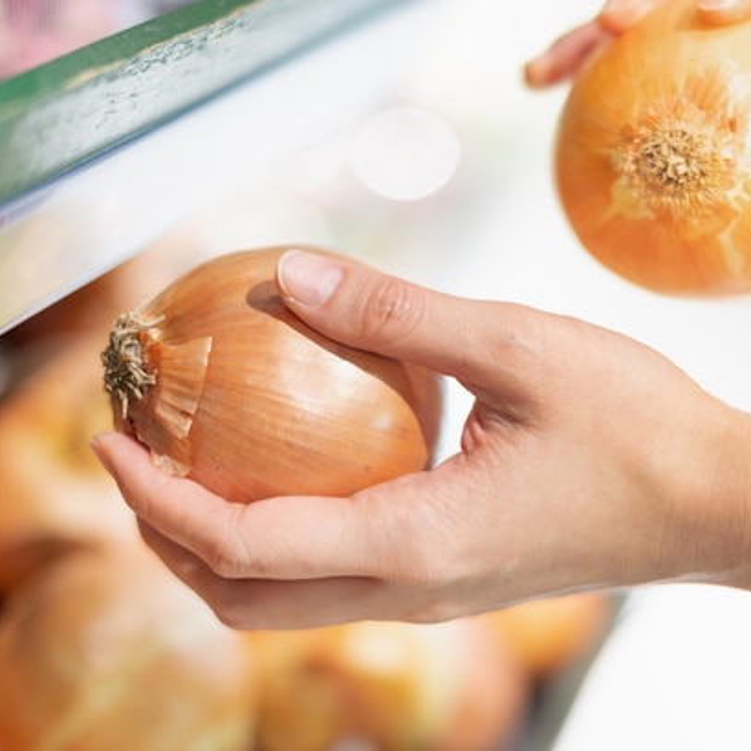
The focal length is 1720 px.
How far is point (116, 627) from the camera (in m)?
0.529
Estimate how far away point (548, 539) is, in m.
0.442
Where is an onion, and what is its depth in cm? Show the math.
Position in the image: (261, 391)
Endpoints: (110, 336), (429, 449)
Span in pixels = sqrt((429 - 110)^2 + (449 - 336)^2) = 338 px
True span ≈ 8.6 cm
Depth = focal length * true span / span in pixels = 1720 * 8.6 / 338 = 43.8 cm
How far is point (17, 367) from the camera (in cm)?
61.0
